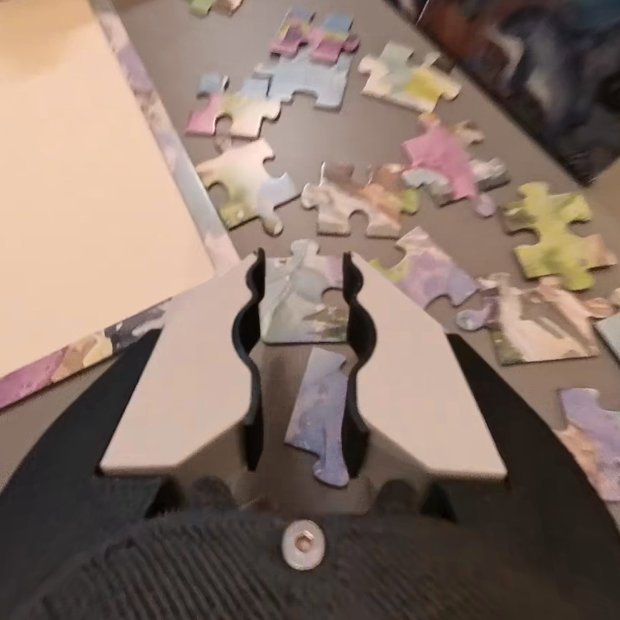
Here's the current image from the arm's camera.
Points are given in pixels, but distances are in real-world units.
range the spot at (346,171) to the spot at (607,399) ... 17.0 cm
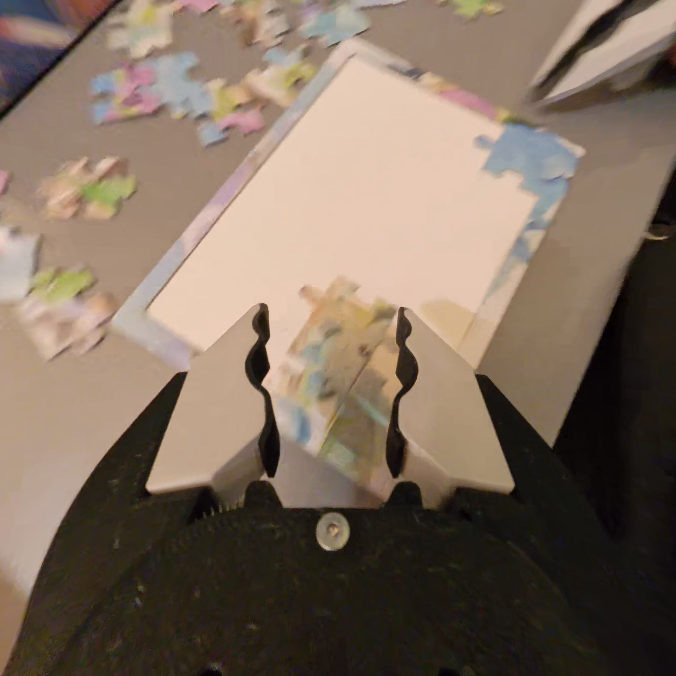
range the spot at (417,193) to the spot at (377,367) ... 13.4 cm
